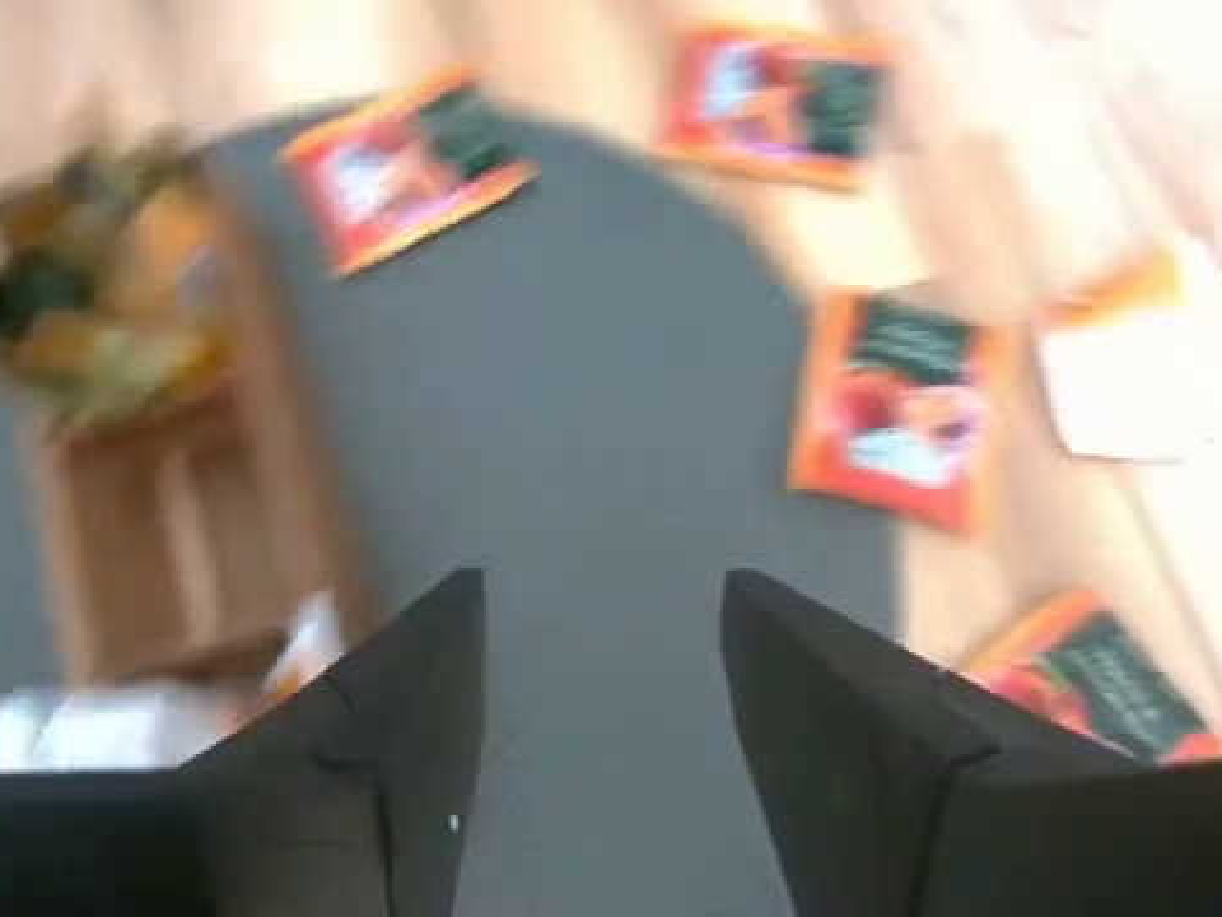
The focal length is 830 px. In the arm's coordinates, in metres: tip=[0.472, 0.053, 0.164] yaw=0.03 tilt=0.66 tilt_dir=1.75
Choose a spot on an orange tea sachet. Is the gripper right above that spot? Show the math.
Orange tea sachet: at (408, 164)
Going straight down, the gripper lands at: (626, 670)
Offset right in the image ≈ -0.078 m
Offset up in the image ≈ 0.192 m
Image right, in the arm's axes = (cos(yaw), sin(yaw)) = (cos(0.03), sin(0.03)) = (1.000, 0.030)
Image up, in the arm's axes = (-sin(yaw), cos(yaw)) = (-0.030, 1.000)
Move = offset right × image right + offset up × image up = -0.078 × (1.000, 0.030) + 0.192 × (-0.030, 1.000) = (-0.084, 0.190) m
New position = tip + move = (0.472, 0.053) + (-0.084, 0.190) = (0.388, 0.243) m
Distance to move = √((-0.084)² + 0.190²) = 0.208 m
Lined up (within 0.02 m)? 0.208 ≥ 0.02, so no
